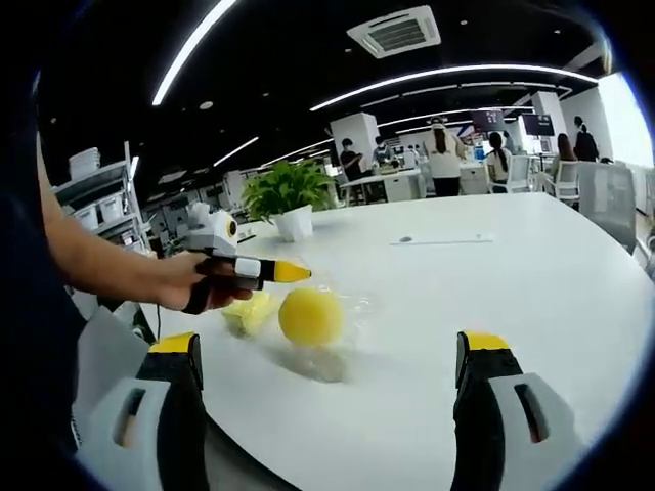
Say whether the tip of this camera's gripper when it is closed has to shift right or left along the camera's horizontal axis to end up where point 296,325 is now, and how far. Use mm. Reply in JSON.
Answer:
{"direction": "left", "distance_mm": 54}

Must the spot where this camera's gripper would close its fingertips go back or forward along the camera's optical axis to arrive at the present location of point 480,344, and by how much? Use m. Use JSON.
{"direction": "back", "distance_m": 0.055}

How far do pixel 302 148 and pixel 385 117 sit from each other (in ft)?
9.084

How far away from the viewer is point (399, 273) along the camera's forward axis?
43.2 centimetres

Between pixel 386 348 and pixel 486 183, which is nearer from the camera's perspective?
pixel 386 348

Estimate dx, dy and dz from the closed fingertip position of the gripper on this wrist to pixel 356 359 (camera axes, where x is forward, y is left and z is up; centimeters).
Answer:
(12.3, -2.4, -9.9)

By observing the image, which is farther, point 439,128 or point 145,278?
point 439,128

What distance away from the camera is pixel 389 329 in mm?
288

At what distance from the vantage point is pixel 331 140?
5808 mm

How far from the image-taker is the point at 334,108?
473.4cm

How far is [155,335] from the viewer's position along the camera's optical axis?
0.376 metres

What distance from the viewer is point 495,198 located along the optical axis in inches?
29.36

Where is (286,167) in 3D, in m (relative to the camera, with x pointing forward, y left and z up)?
(0.754, 0.160, 0.274)

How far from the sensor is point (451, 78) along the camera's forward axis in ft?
10.000

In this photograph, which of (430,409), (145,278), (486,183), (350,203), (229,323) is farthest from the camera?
(350,203)

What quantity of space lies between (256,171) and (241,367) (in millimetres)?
5883

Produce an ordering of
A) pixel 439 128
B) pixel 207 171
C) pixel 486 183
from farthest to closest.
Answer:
pixel 207 171 → pixel 486 183 → pixel 439 128

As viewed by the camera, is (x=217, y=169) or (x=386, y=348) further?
(x=217, y=169)

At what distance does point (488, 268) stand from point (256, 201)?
78.8cm

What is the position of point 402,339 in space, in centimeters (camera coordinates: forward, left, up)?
(26.2, -10.1, -13.4)

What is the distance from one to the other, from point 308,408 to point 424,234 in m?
0.545

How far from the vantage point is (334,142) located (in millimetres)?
5795

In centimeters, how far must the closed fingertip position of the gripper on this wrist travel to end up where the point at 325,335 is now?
14.7

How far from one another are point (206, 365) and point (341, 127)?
6.230m

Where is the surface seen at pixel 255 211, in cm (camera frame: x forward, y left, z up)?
(83.9, 30.1, 12.3)

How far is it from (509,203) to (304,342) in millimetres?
916

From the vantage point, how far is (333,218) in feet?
3.619
